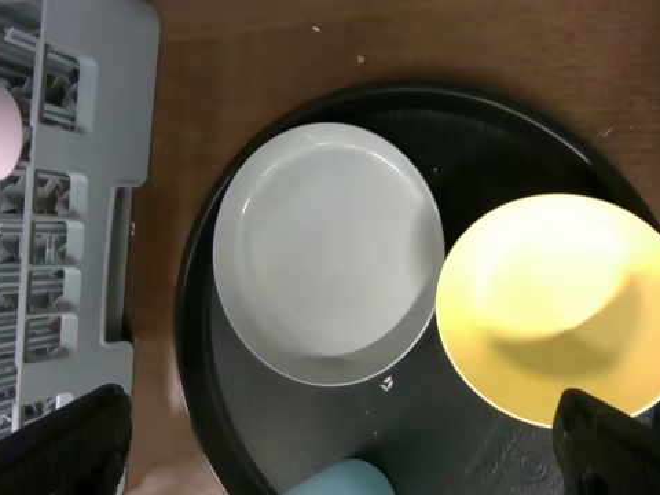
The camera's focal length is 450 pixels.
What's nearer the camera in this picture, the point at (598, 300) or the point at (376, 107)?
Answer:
The point at (598, 300).
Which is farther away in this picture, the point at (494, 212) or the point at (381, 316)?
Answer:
The point at (381, 316).
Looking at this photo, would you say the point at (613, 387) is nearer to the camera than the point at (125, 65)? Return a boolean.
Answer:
True
